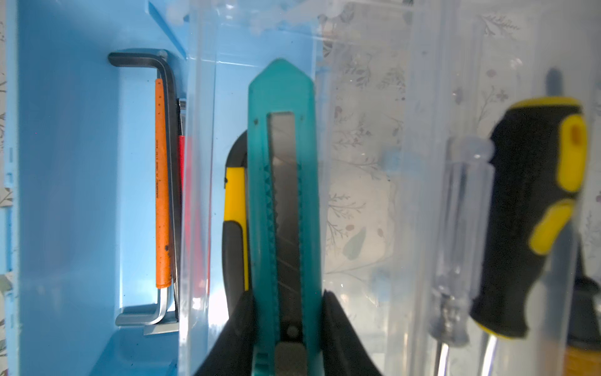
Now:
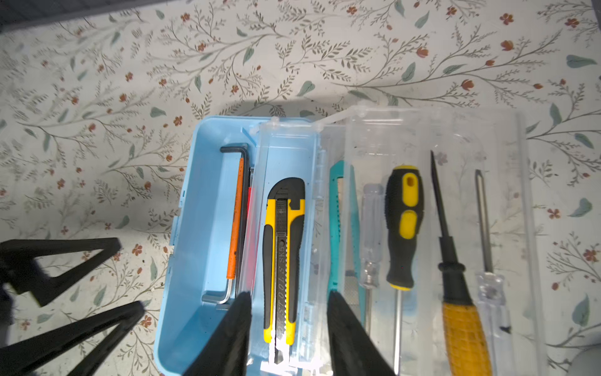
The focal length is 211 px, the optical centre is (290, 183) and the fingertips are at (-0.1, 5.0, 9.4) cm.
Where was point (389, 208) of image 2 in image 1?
[511, 194]
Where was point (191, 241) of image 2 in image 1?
[65, 246]
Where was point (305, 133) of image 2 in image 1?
[292, 26]
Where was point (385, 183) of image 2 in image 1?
[486, 136]
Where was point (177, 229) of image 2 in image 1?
[12, 236]
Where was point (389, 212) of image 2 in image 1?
[506, 203]
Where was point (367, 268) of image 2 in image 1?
[447, 308]
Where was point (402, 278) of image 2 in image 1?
[516, 324]
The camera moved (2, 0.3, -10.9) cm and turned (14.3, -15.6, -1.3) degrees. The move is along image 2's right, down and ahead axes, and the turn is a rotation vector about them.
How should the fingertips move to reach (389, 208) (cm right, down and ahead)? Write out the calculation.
In image 1: (511, 194)
Lens distortion: small
Corrected for the turn = (511, 194) rotated by (-14.3, 15.6, 1.3) degrees = (709, 277)
Shift in x = 709 - 389 = 320 px
Pixels from centre = 709 - 290 = 419 px
Depth = (focal length * move right - pixels from centre * move ahead) / shift = (211 * 2 - 419 * (-10.9)) / 320 = (422 - (-4567.1)) / 320 = 4989.1 / 320 = 15.6 cm
Right of the camera = (x - centre x) * depth / focal length = (389 - 290) * 15.6 / 211 = 7.3 cm
Down from the camera = (y - centre y) * depth / focal length = (208 - 183) * 15.6 / 211 = 1.8 cm
From the fingertips = (right, down, depth) - fingertips = (7.3, 1.8, 15.6) - (-0.1, 5.0, 9.4) = (7.4, -3.2, 6.2) cm
Between the fingers? no
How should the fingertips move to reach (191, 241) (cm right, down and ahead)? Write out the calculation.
In image 1: (65, 246)
Lens distortion: small
Corrected for the turn = (65, 246) rotated by (-14.3, 15.6, 1.3) degrees = (146, 284)
Shift in x = 146 - 191 = -45 px
Pixels from centre = 146 - 290 = -144 px
Depth = (focal length * move right - pixels from centre * move ahead) / shift = (211 * 2 - (-144) * (-10.9)) / (-45) = (422 - 1569.6) / (-45) = -1147.6 / (-45) = 25.5 cm
Right of the camera: about -12.0 cm
Down from the camera: about 6.6 cm
From the fingertips = (right, down, depth) - fingertips = (-12.0, 6.6, 25.5) - (-0.1, 5.0, 9.4) = (-11.9, 1.6, 16.1) cm
Between the fingers? no
